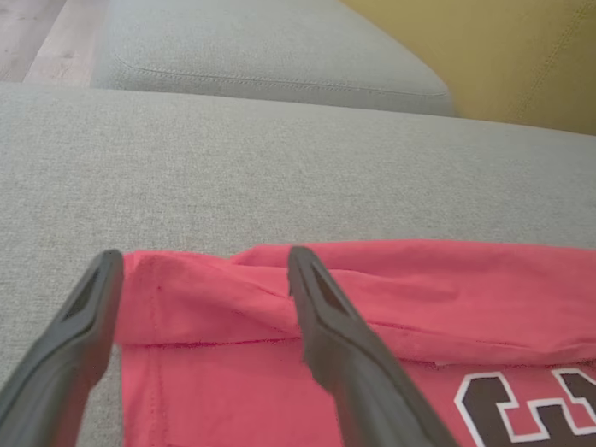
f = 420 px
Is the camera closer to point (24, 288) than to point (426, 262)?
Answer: Yes.
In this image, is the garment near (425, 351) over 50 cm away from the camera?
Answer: No.
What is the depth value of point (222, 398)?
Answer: The depth is 16.4 cm.
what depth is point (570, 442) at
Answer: It's about 19.9 cm away.
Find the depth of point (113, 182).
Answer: About 25.0 cm.
